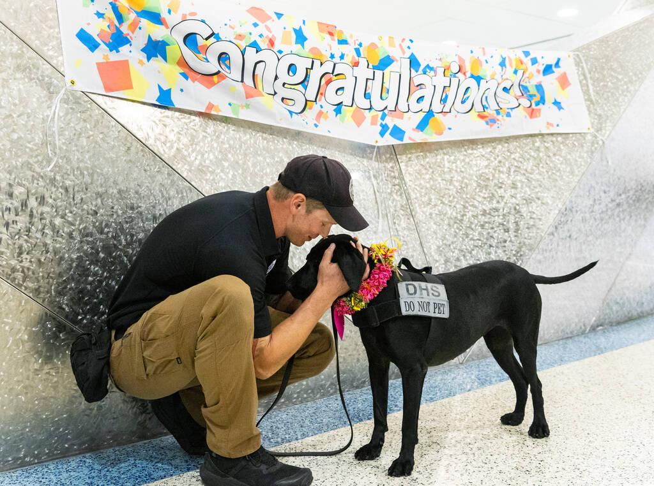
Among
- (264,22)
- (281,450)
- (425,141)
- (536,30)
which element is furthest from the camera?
(536,30)

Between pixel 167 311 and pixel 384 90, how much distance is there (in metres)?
1.52

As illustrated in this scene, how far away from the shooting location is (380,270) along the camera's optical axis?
63.1 inches

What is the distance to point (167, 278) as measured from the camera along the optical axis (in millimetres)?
1547

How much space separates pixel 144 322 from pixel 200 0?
119cm

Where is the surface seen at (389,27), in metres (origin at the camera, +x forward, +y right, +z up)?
(2.64, 0.30, 1.04)

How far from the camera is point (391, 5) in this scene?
267 centimetres

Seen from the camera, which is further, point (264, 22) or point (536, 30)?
point (536, 30)

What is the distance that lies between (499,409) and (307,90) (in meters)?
1.49

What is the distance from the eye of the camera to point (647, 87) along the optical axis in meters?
3.49

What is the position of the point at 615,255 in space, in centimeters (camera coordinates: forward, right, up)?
(352, 185, -8)

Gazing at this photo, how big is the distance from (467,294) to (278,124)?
1.00 metres

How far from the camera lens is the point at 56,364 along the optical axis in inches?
67.6

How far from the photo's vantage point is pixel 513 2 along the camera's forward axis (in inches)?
121

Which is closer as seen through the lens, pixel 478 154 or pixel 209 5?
pixel 209 5

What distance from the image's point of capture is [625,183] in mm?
3463

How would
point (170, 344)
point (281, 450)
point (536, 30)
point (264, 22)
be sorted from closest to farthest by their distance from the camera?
point (170, 344) → point (281, 450) → point (264, 22) → point (536, 30)

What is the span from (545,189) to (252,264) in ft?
7.41

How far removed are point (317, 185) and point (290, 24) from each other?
961 millimetres

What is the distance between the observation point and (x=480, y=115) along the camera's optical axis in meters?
2.84

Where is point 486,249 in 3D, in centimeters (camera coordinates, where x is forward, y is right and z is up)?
(295, 86, -3)

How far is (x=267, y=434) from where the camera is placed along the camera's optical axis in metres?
1.93
